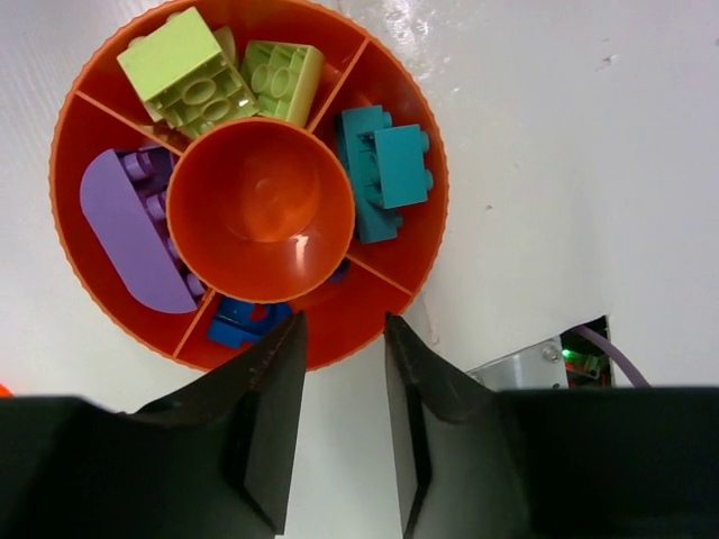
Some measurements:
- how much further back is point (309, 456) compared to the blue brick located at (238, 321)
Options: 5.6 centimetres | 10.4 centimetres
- 10.4 centimetres
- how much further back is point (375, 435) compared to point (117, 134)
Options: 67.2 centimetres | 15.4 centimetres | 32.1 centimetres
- 15.4 centimetres
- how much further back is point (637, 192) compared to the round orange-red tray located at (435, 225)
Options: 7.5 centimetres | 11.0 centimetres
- 11.0 centimetres
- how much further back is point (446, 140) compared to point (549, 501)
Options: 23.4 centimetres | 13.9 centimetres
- 23.4 centimetres
